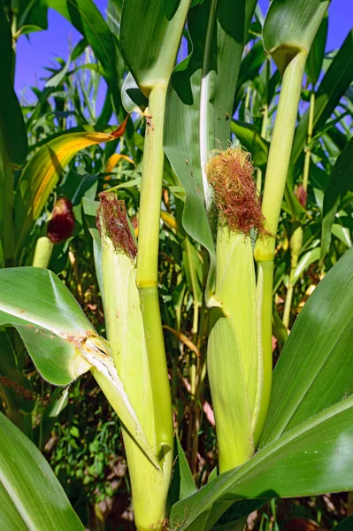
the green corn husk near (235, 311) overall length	28 cm
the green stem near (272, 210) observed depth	51 cm
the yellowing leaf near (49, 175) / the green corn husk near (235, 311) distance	37 cm
